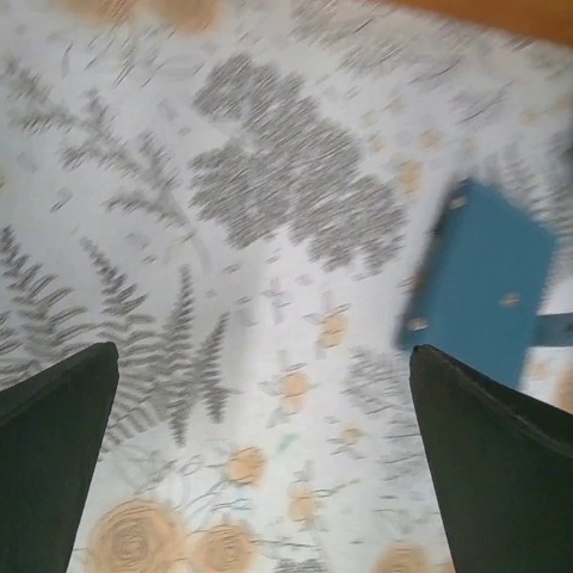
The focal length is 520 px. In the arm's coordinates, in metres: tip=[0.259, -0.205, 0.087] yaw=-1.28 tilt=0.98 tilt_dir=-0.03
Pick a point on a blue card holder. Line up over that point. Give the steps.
Blue card holder: pixel (475, 316)
Where the gripper would land: (185, 341)
Error right in the image ~ 0.154 m
Error up in the image ~ 0.009 m
Image right, in the arm's axes = (cos(yaw), sin(yaw)) = (cos(-1.28), sin(-1.28)) = (0.287, -0.958)
Image up, in the arm's axes = (-sin(yaw), cos(yaw)) = (0.958, 0.287)
Move = error right * image right + error up * image up = 0.154 * (0.287, -0.958) + 0.009 * (0.958, 0.287) = (0.053, -0.145) m
New position = tip + move = (0.259, -0.205) + (0.053, -0.145) = (0.312, -0.350) m
Length of the move = sqrt(0.053**2 + (-0.145)**2) = 0.154 m
Already lined up (within 0.02 m)? 0.154 >= 0.02, so no
